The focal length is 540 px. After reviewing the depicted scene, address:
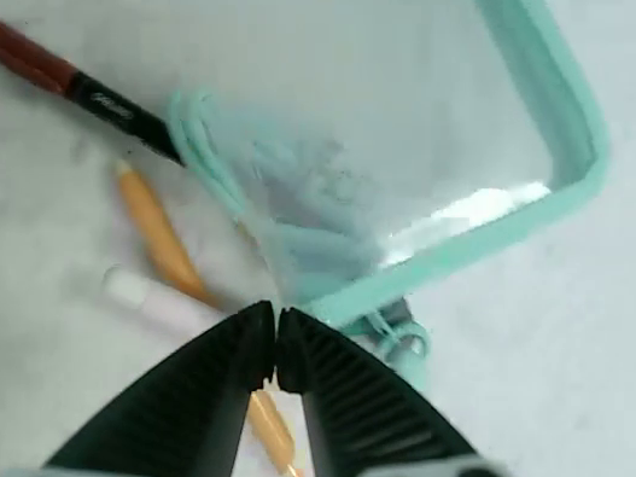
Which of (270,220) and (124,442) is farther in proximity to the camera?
(270,220)

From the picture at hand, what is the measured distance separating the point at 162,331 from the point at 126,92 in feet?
0.286

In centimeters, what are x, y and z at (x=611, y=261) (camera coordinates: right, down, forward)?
(12.5, 1.0, 23.6)

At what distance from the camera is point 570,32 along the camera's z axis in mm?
234

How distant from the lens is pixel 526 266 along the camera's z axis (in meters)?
0.228

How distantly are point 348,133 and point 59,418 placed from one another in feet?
0.484

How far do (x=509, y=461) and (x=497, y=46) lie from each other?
17.0 cm

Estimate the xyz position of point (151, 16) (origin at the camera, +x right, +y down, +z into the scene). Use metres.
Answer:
(-0.061, -0.081, 0.198)

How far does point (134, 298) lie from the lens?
195 millimetres

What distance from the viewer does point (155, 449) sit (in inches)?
3.32

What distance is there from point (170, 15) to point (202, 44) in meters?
0.015

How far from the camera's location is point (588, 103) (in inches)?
9.26

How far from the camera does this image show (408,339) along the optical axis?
20.4cm

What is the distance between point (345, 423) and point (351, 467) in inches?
0.41

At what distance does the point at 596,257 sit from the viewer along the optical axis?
0.235 m

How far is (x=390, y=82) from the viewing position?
0.217 meters

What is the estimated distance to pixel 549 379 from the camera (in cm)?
22.9

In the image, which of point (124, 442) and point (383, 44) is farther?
point (383, 44)

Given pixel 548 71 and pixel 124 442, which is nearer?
pixel 124 442

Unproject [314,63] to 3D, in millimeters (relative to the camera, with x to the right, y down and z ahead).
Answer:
(-1, -68, 211)

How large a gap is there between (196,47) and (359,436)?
6.33 inches
